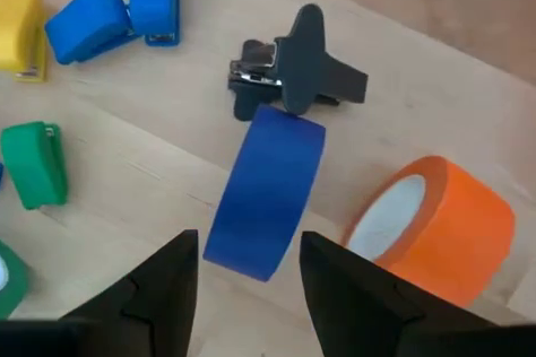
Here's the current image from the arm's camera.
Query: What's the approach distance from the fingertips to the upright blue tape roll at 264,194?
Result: Approximately 0.7 centimetres.
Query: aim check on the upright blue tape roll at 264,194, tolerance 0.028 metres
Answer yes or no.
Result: yes
